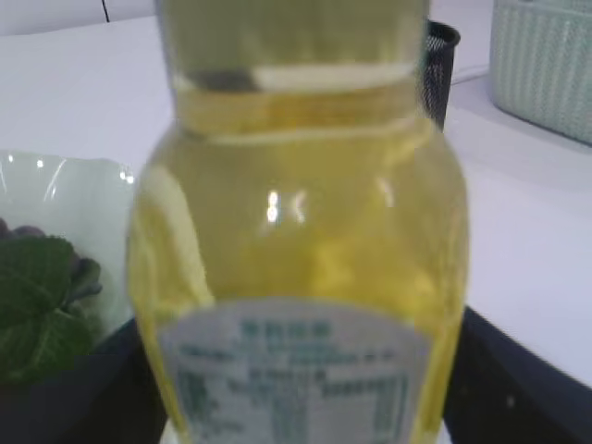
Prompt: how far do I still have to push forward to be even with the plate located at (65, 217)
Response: 4.8 inches

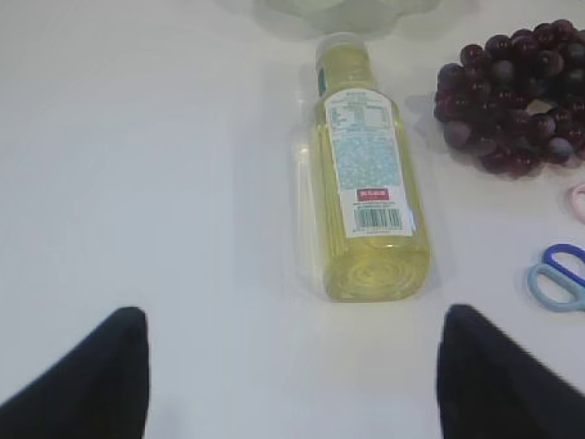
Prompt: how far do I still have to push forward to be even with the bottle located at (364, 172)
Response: 9.7 inches

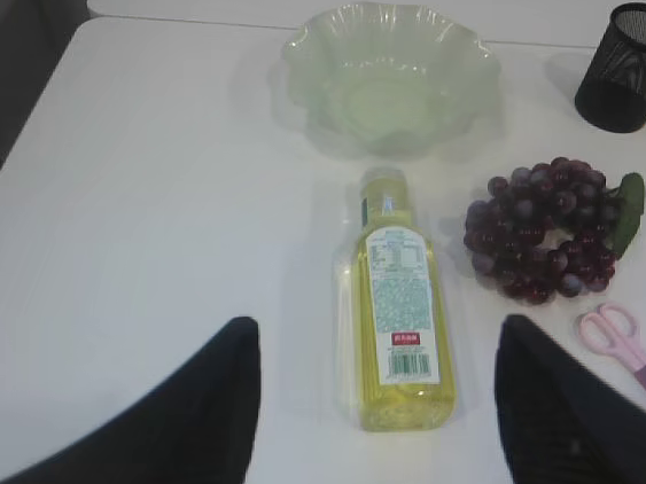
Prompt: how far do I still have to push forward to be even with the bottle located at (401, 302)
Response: 8.8 inches

